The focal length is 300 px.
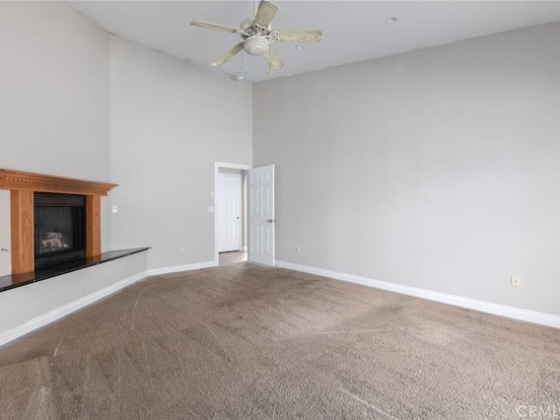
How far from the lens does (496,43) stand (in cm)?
361

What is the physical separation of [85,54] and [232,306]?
376 centimetres

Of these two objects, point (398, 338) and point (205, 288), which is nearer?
point (398, 338)

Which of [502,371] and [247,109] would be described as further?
[247,109]

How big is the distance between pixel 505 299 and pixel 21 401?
15.3ft

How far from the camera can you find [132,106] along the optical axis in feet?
15.3

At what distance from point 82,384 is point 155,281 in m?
2.64

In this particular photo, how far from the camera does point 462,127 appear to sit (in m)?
3.83

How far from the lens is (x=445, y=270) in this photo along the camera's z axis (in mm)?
4007

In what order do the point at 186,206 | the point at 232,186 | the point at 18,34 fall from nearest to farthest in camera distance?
the point at 18,34 → the point at 186,206 → the point at 232,186

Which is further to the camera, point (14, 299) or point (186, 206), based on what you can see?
point (186, 206)

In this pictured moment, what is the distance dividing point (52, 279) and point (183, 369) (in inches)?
77.7

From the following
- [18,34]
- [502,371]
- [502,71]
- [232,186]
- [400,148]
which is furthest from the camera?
[232,186]

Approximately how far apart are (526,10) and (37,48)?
16.8ft

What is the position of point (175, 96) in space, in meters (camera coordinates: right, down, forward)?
(-1.84, -1.99, 5.16)

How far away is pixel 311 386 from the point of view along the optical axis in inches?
83.6

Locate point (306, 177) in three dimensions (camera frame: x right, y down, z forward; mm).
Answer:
(469, -585, 5468)

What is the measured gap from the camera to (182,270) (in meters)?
5.34

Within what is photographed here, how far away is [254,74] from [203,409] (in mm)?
5358

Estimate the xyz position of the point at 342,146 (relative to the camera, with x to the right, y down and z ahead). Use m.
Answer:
(1.03, -1.05, 4.98)

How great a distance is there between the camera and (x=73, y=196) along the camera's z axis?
365 centimetres

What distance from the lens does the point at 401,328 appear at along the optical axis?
3145mm

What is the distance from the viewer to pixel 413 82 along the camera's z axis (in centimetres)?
422
